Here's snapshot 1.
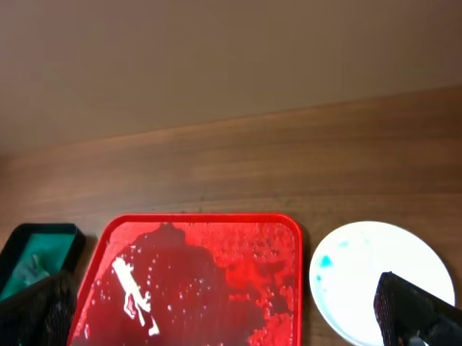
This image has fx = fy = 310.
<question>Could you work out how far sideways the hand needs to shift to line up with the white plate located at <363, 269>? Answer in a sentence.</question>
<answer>Measured left/right from the fingertips, the white plate located at <363, 269> sits 21 cm to the right.</answer>
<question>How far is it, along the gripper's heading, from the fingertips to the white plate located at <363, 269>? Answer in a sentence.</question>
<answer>Measured along the approach axis, the fingertips are short of the white plate located at <363, 269> by 30 cm.</answer>
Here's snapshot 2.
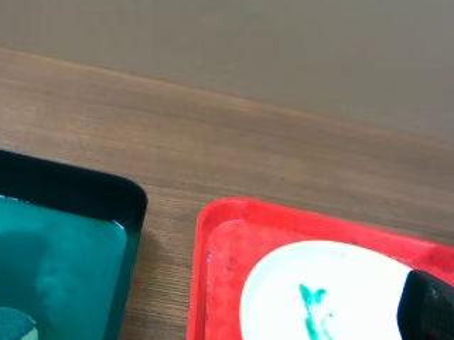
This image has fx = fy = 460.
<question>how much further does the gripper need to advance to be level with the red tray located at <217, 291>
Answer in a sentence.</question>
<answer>The fingertips would draw even with the red tray located at <217, 291> after a forward move of 17 cm.</answer>
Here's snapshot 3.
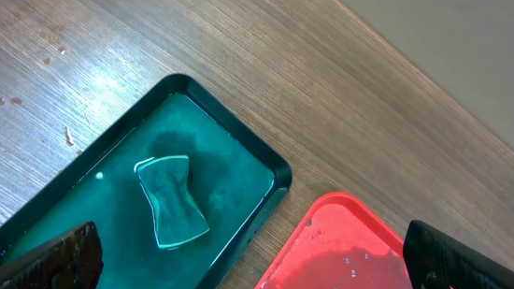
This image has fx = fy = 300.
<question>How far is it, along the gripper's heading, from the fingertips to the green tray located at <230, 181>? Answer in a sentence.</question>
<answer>Only counting the approach direction, the green tray located at <230, 181> is forward of the fingertip plane by 23 cm.</answer>
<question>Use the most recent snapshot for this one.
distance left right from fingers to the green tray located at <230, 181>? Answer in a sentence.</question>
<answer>The arm's lateral step to align the jaws with the green tray located at <230, 181> is 3 cm to the left.</answer>
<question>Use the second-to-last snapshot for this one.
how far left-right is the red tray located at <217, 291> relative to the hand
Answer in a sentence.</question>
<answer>I need to move sideways to line up with the red tray located at <217, 291>, and the move is 3 cm to the right.</answer>
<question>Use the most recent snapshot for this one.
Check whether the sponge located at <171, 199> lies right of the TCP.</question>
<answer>Nope</answer>
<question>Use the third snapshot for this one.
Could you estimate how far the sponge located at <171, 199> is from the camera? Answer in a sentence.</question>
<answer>The z-distance from the camera to the sponge located at <171, 199> is 31 cm.</answer>
